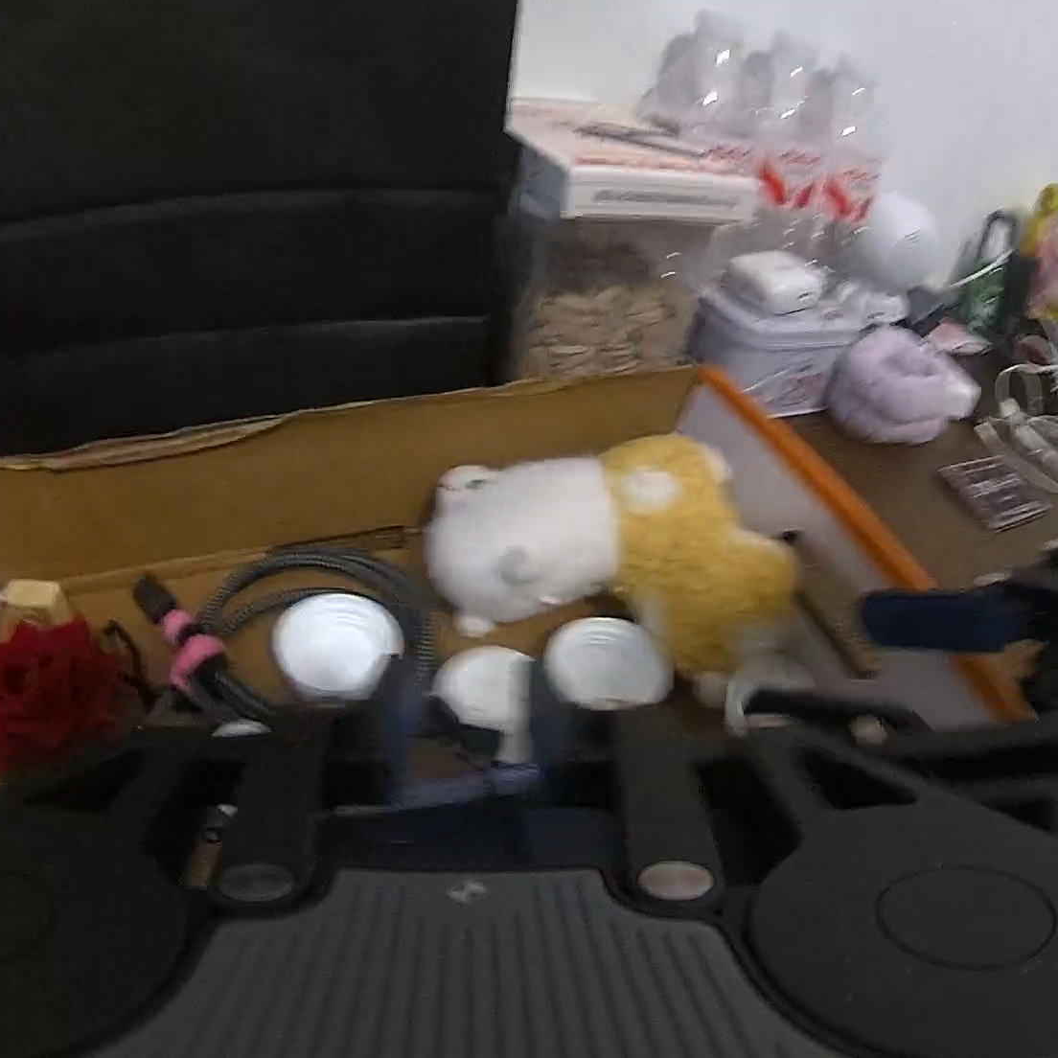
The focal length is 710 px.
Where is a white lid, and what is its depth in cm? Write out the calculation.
Location: (332, 644)
Opposite edges: (272, 645), (402, 645)
Size in the image = 402 - 272 = 130 px
Actual size: about 4.3 cm
Distance from the camera = focal length * actual size / size in the image = 710 * 4.3 / 130 = 23.5 cm
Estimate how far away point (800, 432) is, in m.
0.391
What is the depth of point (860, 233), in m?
0.433
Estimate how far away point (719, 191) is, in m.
0.272
